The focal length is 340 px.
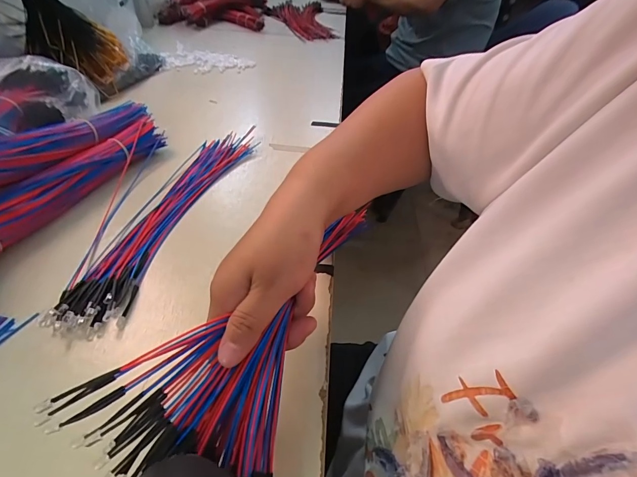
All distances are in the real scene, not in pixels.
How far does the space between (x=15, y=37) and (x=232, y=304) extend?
636mm

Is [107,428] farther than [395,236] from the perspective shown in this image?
No

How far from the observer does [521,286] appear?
18.0cm

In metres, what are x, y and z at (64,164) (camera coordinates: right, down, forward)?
(-0.283, -0.082, 0.372)

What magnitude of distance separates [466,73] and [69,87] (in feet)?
1.581

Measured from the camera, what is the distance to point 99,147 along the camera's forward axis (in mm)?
413

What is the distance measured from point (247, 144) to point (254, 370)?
0.368m

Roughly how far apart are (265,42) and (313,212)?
760 mm

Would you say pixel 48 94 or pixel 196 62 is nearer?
pixel 48 94

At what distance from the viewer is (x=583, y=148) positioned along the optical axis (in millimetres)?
173

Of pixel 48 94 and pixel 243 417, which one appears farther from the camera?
pixel 48 94

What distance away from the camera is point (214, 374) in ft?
0.698

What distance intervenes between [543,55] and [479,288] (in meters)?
0.146

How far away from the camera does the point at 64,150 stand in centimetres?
37.5

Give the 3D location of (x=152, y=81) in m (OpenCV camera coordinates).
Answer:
(-0.311, -0.293, 0.627)

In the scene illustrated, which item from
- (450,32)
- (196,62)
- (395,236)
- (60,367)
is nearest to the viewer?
(60,367)

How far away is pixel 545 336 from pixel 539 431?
1.68 inches

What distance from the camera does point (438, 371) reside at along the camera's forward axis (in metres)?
0.209

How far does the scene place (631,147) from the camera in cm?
15.5

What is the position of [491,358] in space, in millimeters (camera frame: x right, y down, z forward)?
(90, 62, 181)

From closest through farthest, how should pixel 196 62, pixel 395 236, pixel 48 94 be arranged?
pixel 48 94 → pixel 196 62 → pixel 395 236

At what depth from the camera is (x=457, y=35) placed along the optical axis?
1.010 meters

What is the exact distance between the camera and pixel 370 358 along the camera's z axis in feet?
1.539
